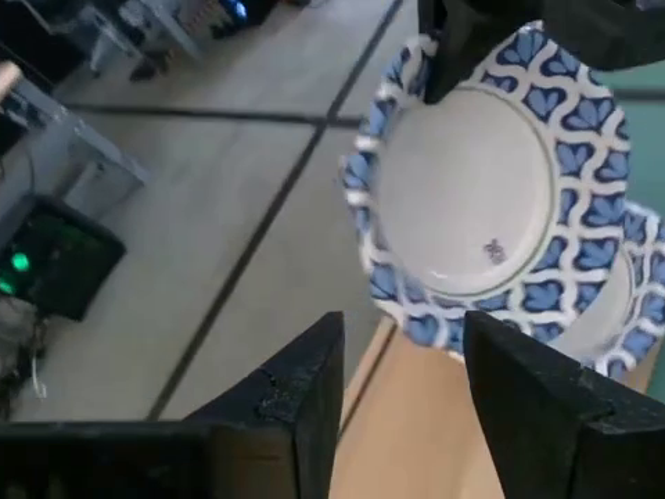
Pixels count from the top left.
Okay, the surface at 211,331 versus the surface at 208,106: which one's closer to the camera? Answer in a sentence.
Looking at the surface at 211,331 and the surface at 208,106, what sits nearer the lens is the surface at 211,331.
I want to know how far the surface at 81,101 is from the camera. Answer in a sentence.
From the viewpoint of this photo, the surface at 81,101 is 456 centimetres away.
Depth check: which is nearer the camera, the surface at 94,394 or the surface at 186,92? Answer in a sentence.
From the camera's viewpoint, the closer of the surface at 94,394 and the surface at 186,92 is the surface at 94,394.
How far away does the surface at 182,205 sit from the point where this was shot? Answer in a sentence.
From where the picture was taken, the surface at 182,205 is about 255 centimetres away.
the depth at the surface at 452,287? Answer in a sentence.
Seen from the camera, the surface at 452,287 lies at a depth of 28 centimetres.
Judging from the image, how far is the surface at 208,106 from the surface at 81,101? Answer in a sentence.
Measured point to point, the surface at 208,106 and the surface at 81,101 are 228 centimetres apart.
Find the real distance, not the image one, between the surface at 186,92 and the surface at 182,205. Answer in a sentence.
The surface at 186,92 and the surface at 182,205 sit about 125 centimetres from each other.
